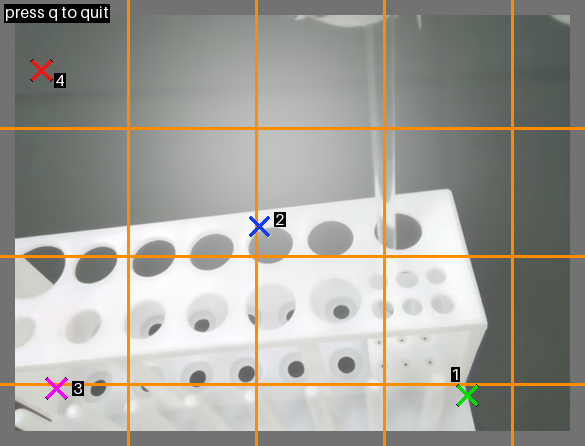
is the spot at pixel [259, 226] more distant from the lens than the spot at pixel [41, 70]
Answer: no
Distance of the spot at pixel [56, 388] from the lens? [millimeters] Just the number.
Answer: 300
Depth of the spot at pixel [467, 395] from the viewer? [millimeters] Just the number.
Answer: 285
